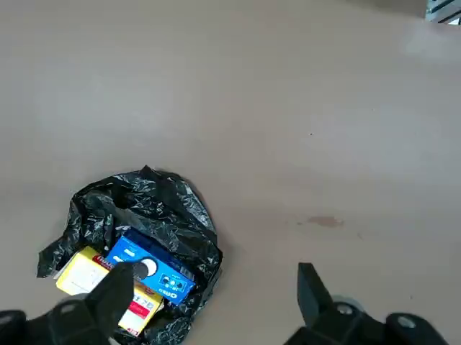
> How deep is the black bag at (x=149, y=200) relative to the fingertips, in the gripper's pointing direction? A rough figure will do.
34 centimeters
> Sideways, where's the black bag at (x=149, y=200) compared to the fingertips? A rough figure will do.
15 centimeters to the left
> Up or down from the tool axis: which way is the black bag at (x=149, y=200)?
down
